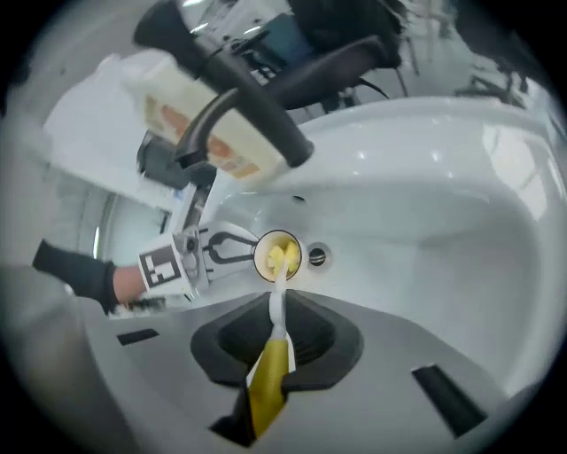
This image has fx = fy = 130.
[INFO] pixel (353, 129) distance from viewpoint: 129 mm
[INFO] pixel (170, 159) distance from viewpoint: 848 mm
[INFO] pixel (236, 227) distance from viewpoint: 223 mm
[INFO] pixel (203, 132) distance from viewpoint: 81 mm
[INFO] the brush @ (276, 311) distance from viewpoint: 91 mm
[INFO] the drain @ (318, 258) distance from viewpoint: 249 mm
